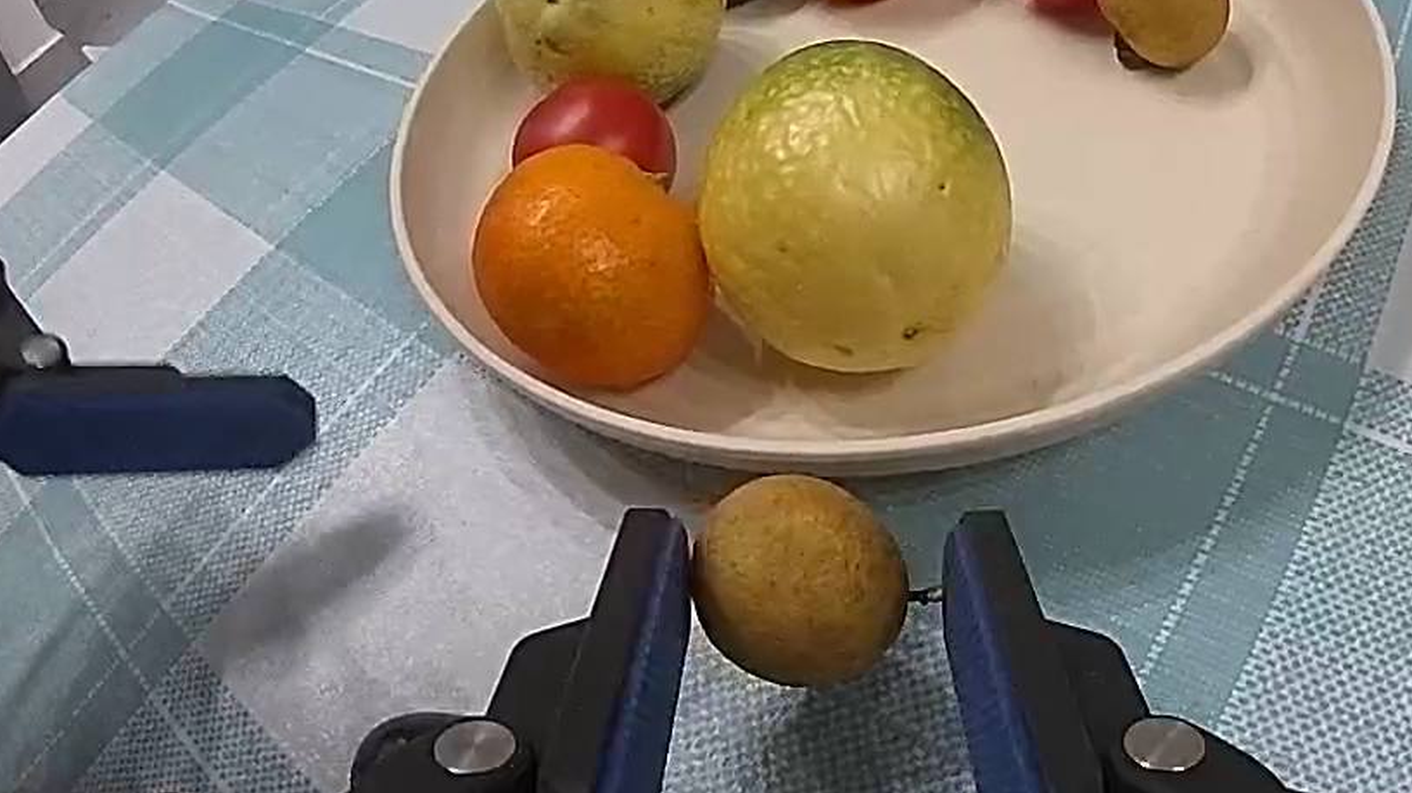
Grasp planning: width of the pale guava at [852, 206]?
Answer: approx. 0.047 metres
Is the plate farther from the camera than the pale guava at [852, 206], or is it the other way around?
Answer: the plate
